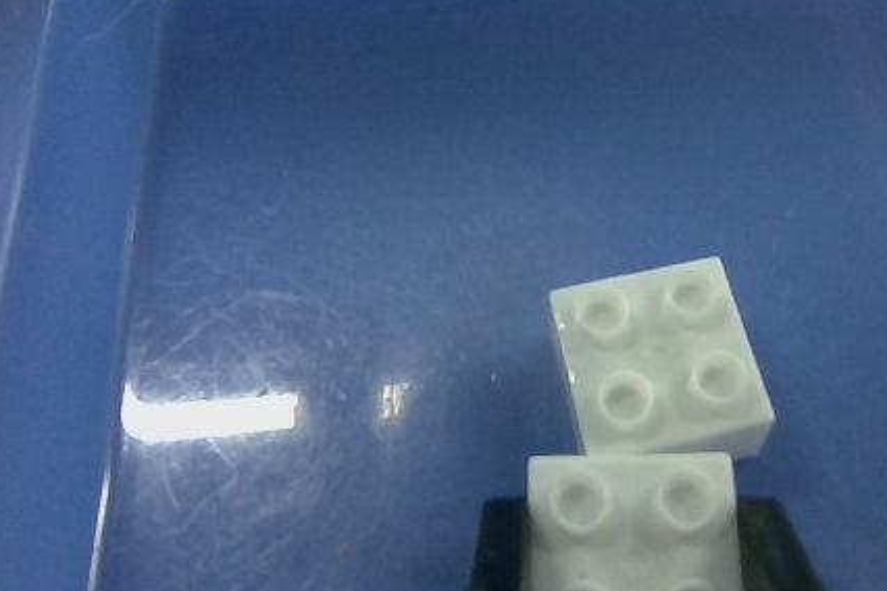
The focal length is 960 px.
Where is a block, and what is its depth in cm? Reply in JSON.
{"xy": [654, 346], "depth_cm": 16.6}
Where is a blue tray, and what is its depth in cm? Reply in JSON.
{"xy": [340, 75], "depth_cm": 22.5}
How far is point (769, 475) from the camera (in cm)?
17.4
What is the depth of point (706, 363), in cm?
16.3
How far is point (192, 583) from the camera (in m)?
0.166
